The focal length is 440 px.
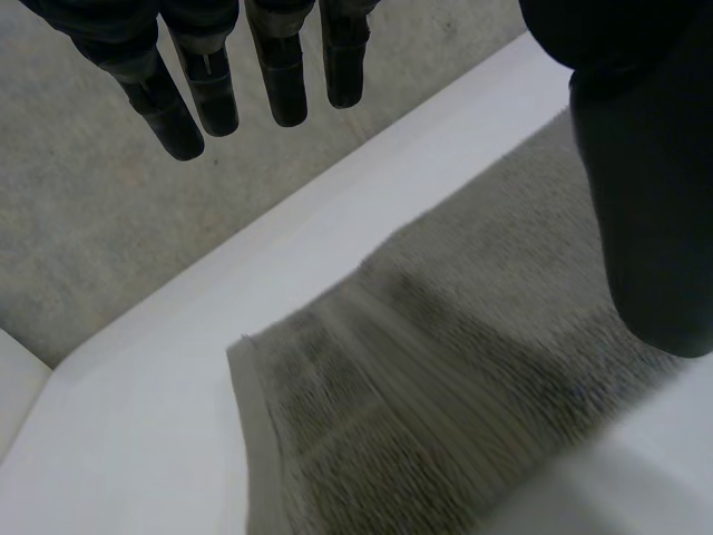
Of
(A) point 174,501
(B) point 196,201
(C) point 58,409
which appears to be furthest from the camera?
(B) point 196,201

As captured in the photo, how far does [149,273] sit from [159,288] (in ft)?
0.083

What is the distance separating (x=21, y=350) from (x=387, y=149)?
55.4 cm

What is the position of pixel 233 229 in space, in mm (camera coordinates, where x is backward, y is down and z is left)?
(-651, -63, 185)

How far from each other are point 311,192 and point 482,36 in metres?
0.393

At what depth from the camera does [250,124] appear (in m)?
0.620

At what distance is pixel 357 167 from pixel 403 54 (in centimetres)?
21.8

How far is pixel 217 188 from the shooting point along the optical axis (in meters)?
0.629

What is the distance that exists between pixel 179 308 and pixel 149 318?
64 mm

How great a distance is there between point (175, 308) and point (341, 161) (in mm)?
327

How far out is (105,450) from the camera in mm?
321

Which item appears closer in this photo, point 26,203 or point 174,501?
point 174,501

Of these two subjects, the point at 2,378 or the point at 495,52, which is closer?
the point at 2,378

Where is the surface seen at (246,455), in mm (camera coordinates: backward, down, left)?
(-233, 99, 59)

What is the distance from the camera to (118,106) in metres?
0.557

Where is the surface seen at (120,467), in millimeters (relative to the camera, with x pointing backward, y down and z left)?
(-289, 131, 158)

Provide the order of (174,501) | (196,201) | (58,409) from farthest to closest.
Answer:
(196,201) > (58,409) > (174,501)

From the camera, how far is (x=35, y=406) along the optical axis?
0.512 m

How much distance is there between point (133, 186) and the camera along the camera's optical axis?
1.931 ft

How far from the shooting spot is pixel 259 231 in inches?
23.64

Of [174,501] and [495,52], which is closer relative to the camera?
[174,501]

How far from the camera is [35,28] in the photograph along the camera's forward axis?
50.6 cm

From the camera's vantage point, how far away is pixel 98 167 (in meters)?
0.568
